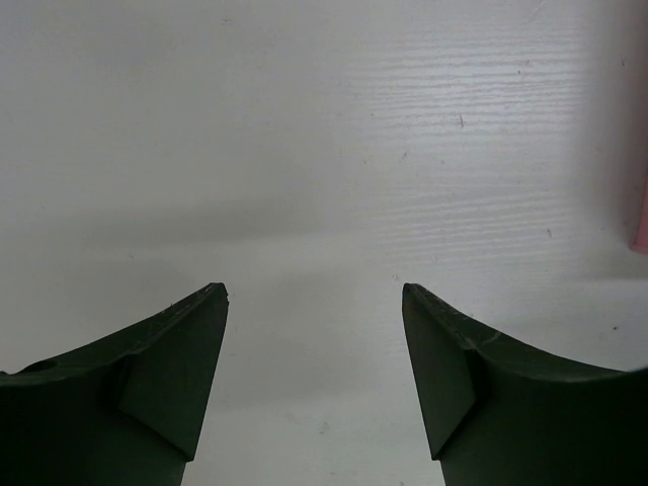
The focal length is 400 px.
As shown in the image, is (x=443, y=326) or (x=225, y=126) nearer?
(x=443, y=326)

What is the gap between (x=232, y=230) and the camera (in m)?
0.22

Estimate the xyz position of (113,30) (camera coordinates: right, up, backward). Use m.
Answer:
(-0.111, 0.113, -0.204)

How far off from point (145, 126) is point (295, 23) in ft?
0.32

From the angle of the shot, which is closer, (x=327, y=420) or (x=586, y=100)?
(x=586, y=100)

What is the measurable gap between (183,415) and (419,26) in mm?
205

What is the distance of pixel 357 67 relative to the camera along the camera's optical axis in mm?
206

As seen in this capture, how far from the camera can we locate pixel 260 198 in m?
0.22

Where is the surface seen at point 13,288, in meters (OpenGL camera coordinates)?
(-0.186, -0.023, -0.233)

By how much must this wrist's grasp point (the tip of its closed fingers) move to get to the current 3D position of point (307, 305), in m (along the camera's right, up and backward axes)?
(-0.006, -0.017, -0.083)

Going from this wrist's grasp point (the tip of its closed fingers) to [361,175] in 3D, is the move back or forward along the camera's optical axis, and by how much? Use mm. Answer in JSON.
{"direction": "forward", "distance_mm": 68}

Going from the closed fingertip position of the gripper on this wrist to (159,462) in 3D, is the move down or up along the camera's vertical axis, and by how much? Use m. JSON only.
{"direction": "down", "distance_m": 0.034}

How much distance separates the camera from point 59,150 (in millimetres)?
216

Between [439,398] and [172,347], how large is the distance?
0.07 meters

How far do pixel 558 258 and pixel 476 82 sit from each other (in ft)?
0.36

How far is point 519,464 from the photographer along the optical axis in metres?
0.06

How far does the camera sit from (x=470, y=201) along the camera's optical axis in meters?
0.22

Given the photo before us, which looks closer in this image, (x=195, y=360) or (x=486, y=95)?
(x=195, y=360)

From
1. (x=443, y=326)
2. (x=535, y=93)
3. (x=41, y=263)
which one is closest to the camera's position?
(x=443, y=326)

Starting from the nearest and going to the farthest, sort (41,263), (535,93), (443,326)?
(443,326) < (535,93) < (41,263)

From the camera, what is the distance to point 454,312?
10.9 centimetres

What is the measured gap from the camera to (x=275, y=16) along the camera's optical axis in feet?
0.66

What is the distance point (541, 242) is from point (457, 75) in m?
0.10

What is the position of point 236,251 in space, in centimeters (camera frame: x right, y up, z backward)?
(-5.2, -0.2, -22.6)

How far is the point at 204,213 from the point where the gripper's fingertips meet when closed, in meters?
0.10

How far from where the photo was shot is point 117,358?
3.11 inches

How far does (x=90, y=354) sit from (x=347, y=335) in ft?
0.55
